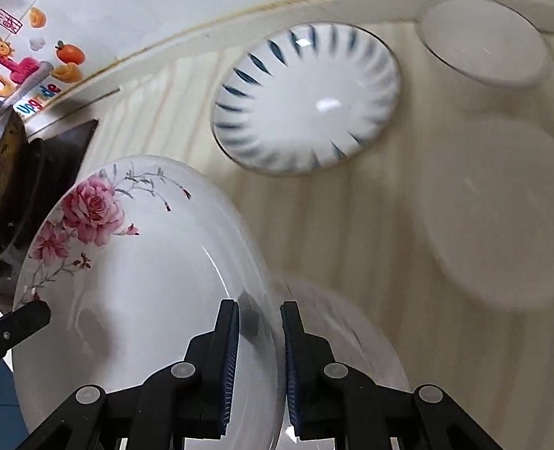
Estimate the distance between the camera and the point at (215, 203). Give it in cm. -> 14 centimetres
Estimate the distance between the camera and the blue-streaked bowl @ (304, 99). Give it in cm. -> 29 centimetres
Estimate the distance between the camera and the small white bowl @ (482, 42). Give it in cm. -> 23 centimetres
Estimate the distance between the camera and the plain white plate @ (502, 210). Give it in cm. -> 19 centimetres
Estimate the distance between the camera and the point at (142, 283). Give it in cm. -> 17 centimetres
Estimate the distance between the camera and the point at (137, 336). Give it in cm. -> 17 centimetres
Please report the distance between the lens and the point at (429, 24). Give it in cm. -> 26 centimetres
